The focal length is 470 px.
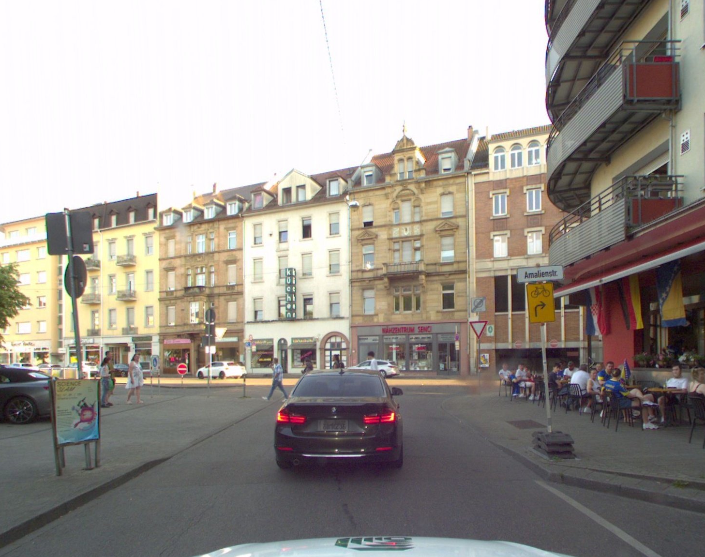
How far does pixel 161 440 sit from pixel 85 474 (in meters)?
3.11

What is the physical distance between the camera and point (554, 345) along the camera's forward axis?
1395 inches

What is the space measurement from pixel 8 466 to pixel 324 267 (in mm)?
38334

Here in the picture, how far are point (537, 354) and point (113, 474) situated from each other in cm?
5221

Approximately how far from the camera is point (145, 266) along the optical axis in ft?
178

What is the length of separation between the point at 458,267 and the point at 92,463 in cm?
3540

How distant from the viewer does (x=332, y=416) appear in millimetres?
5788

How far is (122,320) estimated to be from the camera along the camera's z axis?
179 feet

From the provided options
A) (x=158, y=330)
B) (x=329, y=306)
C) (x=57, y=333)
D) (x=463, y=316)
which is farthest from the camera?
(x=57, y=333)

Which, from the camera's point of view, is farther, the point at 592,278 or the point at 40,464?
the point at 592,278

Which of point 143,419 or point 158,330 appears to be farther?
point 158,330

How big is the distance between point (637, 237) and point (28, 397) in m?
14.6

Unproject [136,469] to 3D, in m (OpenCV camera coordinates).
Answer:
(-3.09, 2.68, 6.46)

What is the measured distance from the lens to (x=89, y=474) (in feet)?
19.9

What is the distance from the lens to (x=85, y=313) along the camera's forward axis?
57434 millimetres

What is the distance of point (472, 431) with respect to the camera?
968 centimetres

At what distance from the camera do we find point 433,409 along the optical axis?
13.9m

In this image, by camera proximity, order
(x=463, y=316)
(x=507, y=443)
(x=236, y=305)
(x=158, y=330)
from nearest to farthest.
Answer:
1. (x=507, y=443)
2. (x=463, y=316)
3. (x=236, y=305)
4. (x=158, y=330)

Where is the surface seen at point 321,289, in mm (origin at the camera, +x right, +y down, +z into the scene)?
(-2867, 1152, 44511)

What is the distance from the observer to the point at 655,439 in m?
7.61

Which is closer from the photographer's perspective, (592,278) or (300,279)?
(592,278)

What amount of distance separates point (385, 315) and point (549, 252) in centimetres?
2756

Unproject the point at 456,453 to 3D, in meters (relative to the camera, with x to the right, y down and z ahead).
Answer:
(1.71, 2.82, 7.31)
